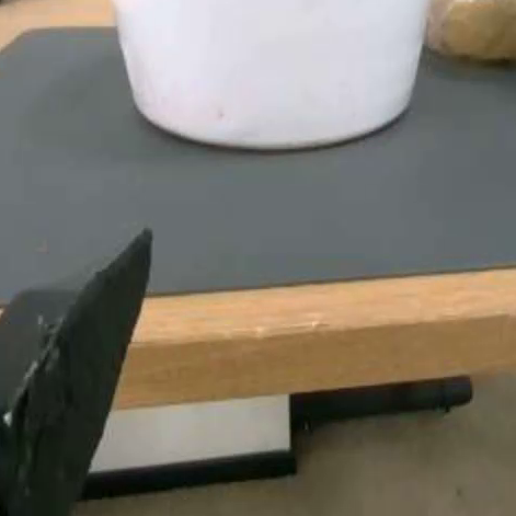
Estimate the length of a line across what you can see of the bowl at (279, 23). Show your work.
Actual size ≈ 18.6 cm
Edge pixels: (115, 23), (426, 23)
Size in pixels = 426 - 115 = 311 px
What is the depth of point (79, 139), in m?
0.325
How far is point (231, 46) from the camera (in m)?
0.277
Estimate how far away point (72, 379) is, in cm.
9.3
